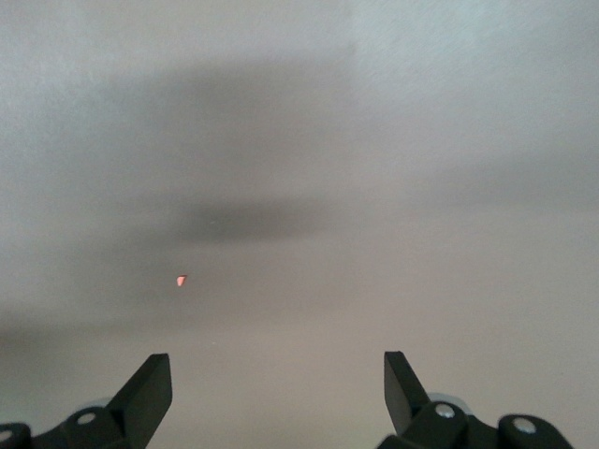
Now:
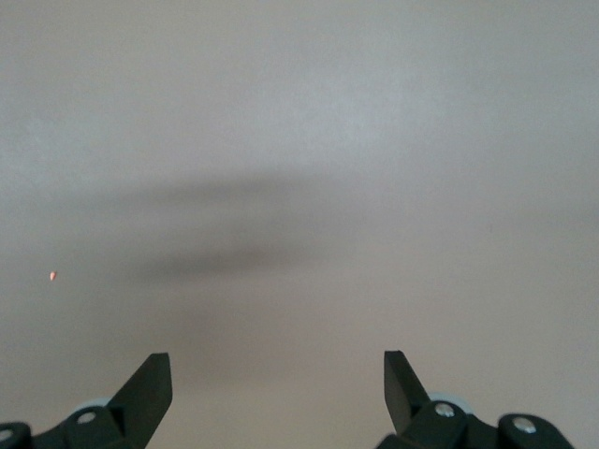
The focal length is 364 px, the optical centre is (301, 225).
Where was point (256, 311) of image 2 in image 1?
[470, 332]
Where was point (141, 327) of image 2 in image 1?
[301, 347]
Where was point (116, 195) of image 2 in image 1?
[275, 164]
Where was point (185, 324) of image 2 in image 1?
[363, 344]
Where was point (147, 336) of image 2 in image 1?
[308, 356]
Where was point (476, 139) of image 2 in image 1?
out of view
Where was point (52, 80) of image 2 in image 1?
out of view
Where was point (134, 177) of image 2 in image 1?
[306, 135]
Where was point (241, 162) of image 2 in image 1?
[498, 107]
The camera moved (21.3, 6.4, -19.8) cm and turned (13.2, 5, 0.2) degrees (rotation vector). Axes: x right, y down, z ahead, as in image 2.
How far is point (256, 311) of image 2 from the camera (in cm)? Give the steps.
In image 1: (470, 332)
Lens distortion: small
Corrected for the turn = (470, 332) rotated by (-13.2, -5, -0.2) degrees = (448, 425)
Shift in x = 448 - 256 = 192 px
Pixels from centre = 448 - 301 = 147 px
Depth = (focal length * move right - pixels from centre * move ahead) / shift = (364 * 21.3 - 147 * (-19.8)) / 192 = (7753.2 - (-2910.6)) / 192 = 10663.8 / 192 = 55.5 cm
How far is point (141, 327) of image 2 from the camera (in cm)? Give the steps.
In image 1: (301, 347)
Lens distortion: small
Corrected for the turn = (301, 347) rotated by (-13.2, -5, -0.2) degrees = (268, 451)
Shift in x = 268 - 141 = 127 px
Pixels from centre = 268 - 301 = -33 px
Depth = (focal length * move right - pixels from centre * move ahead) / shift = (364 * 21.3 - (-33) * (-19.8)) / 127 = (7753.2 - 653.4) / 127 = 7099.8 / 127 = 55.9 cm
